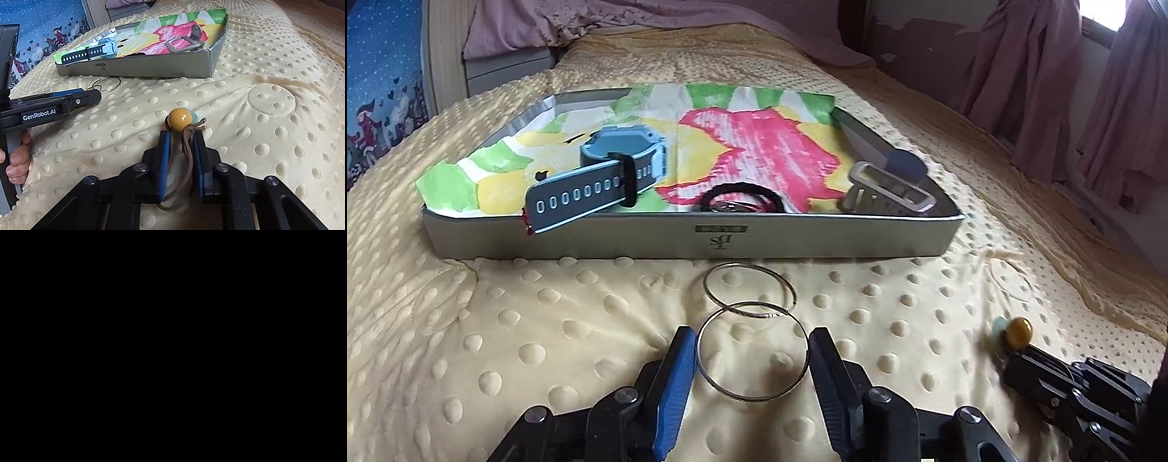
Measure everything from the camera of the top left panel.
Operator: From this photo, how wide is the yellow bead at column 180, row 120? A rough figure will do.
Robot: 0.02 metres or so.
